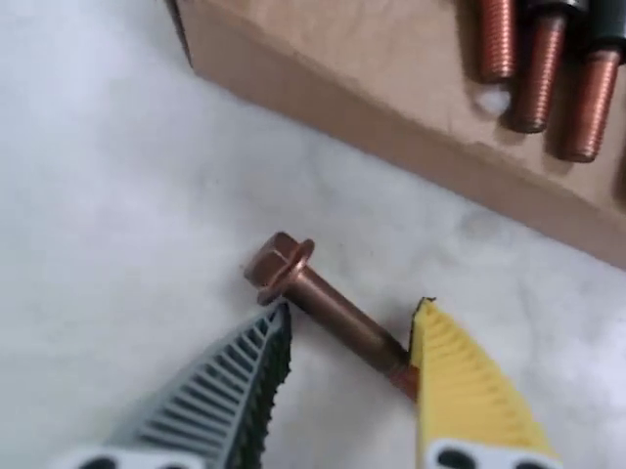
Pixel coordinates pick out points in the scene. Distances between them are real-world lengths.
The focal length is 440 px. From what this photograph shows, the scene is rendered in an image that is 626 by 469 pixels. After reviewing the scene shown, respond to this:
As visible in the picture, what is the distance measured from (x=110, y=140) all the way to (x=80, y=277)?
0.125 feet

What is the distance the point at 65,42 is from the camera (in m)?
0.12

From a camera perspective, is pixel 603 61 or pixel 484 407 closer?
pixel 484 407

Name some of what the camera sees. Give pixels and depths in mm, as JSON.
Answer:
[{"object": "loose bolt", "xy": [328, 303], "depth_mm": 124}]

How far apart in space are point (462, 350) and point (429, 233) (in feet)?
0.17

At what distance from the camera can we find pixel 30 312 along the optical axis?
115 millimetres

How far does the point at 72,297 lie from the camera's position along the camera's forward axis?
0.388 ft

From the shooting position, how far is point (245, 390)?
9.5 cm

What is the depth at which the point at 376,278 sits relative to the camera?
0.14 m

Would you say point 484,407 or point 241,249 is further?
point 241,249

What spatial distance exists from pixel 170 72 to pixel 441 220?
98 mm

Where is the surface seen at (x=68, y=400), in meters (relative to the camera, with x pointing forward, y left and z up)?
(0.118, 0.065, -0.044)

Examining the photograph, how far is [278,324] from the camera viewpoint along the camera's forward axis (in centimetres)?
11.8

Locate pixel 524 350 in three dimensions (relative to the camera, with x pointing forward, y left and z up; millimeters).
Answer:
(154, -73, -40)

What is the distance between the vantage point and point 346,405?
0.14m

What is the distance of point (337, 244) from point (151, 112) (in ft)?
0.22

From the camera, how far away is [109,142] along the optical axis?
122 mm
